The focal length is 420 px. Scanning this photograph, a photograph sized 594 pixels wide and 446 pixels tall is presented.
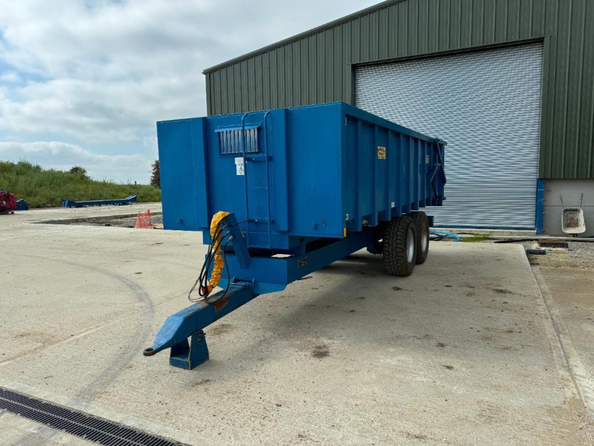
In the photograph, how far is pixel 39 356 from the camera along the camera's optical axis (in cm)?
434

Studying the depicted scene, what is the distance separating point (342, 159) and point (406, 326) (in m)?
2.14

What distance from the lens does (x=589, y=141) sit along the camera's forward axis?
12.8 m

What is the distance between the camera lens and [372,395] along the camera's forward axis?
3.45m

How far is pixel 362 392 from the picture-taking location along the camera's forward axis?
11.4 feet

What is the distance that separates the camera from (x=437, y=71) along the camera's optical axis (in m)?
14.7

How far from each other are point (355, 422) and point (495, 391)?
4.16 ft

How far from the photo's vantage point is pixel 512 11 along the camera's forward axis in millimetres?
13078

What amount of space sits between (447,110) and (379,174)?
10.5m

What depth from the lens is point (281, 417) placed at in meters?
3.16

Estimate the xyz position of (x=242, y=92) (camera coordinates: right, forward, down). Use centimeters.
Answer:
(-223, 1734, -535)

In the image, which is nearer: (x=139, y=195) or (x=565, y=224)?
(x=565, y=224)

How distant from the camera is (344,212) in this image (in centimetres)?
443

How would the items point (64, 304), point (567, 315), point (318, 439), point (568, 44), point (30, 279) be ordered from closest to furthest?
point (318, 439) → point (567, 315) → point (64, 304) → point (30, 279) → point (568, 44)

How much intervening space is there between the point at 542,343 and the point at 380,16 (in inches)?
527

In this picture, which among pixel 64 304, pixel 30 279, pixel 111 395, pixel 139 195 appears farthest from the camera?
pixel 139 195

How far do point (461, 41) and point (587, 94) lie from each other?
13.4ft

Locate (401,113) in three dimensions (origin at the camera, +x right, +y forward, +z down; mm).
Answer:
(3816, 15531, -3997)

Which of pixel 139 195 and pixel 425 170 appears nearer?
pixel 425 170

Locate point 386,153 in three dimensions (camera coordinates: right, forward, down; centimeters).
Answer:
(127, 599, -98)

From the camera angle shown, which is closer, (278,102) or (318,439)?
(318,439)

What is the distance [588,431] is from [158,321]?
14.7 ft

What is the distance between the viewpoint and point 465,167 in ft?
48.6
